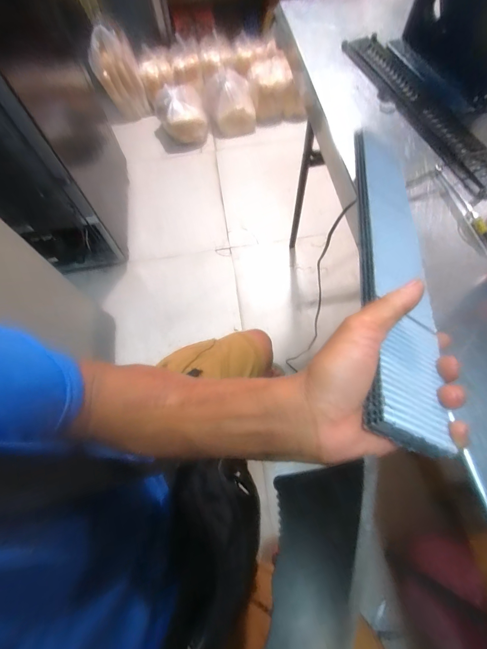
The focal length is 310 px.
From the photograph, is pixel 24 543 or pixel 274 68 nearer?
pixel 24 543

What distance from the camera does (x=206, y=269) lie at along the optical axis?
49.61 inches

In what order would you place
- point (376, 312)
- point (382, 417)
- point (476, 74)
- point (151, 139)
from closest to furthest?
point (382, 417)
point (376, 312)
point (476, 74)
point (151, 139)

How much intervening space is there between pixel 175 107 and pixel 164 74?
8.80 inches

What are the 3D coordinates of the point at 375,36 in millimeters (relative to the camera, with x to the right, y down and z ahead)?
(229, -502, 539)

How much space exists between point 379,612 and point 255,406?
962mm

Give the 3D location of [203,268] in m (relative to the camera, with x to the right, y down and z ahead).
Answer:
(-0.164, -0.229, 1.266)

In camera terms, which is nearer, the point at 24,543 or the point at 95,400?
the point at 24,543

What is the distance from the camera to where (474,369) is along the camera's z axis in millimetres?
321

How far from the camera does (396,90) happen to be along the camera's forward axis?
49.2cm

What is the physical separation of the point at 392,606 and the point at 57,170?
4.847ft

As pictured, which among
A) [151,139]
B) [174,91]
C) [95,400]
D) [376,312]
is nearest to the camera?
[376,312]

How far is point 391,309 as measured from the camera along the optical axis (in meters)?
0.208

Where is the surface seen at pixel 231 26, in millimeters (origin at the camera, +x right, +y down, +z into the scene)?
(-54, -1352, 1403)

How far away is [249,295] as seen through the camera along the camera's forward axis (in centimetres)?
124.6

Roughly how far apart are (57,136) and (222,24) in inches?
36.26

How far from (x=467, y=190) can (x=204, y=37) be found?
159.7 cm

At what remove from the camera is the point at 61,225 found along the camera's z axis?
3.359 feet

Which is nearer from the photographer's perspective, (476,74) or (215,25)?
(476,74)

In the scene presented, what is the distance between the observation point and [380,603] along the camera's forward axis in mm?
802

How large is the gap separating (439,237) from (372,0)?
524 millimetres

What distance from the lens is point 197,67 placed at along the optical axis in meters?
1.473

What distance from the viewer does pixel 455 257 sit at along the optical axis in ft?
1.215
